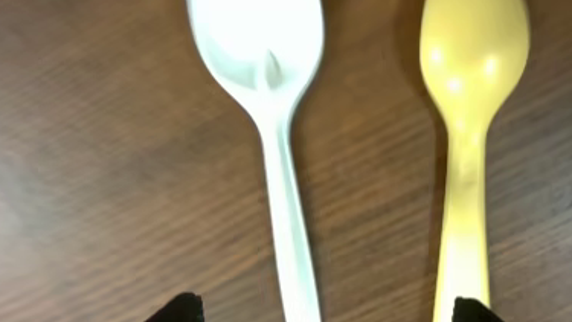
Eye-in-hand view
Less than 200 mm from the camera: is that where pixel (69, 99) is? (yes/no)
yes
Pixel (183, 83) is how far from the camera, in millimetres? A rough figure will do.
159
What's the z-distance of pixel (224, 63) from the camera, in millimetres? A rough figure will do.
147
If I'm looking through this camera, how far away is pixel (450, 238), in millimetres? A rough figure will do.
162
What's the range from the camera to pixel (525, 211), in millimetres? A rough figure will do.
165
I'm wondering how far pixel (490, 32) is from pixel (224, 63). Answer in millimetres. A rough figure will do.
79
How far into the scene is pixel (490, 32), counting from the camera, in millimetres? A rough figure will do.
141
